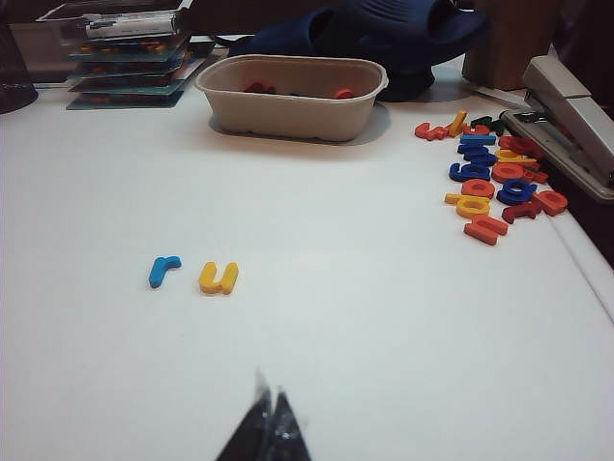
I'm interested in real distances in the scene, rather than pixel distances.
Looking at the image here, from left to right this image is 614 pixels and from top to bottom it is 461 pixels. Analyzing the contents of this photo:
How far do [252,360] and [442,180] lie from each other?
0.227 meters

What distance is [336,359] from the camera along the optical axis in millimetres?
238

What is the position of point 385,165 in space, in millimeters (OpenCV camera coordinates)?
(71, -58, 395)

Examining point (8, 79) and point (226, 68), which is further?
point (8, 79)

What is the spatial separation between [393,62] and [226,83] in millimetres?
183

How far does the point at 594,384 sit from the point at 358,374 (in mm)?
118

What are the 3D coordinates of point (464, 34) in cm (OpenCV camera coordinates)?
(16.2, -20.2, 45.2)

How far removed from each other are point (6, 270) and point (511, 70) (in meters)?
0.526

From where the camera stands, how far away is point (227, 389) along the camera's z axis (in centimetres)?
22.6

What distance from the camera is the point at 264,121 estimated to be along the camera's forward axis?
43.2 cm

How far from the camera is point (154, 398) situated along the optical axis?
22.4cm

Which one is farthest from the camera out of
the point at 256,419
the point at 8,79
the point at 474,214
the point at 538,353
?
the point at 8,79

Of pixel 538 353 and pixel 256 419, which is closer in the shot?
pixel 256 419

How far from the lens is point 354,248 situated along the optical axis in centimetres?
30.7

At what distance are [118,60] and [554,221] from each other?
1.631ft

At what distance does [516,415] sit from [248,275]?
17.1 cm

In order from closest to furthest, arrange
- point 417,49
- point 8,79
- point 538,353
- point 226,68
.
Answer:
point 538,353
point 417,49
point 226,68
point 8,79

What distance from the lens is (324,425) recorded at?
0.209 m

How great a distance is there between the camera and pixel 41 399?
0.227m

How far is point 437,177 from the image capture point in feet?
1.233

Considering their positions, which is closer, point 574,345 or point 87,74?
point 574,345

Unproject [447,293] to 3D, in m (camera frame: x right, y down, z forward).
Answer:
(0.087, 0.039, 0.271)

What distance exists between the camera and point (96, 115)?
50.8cm
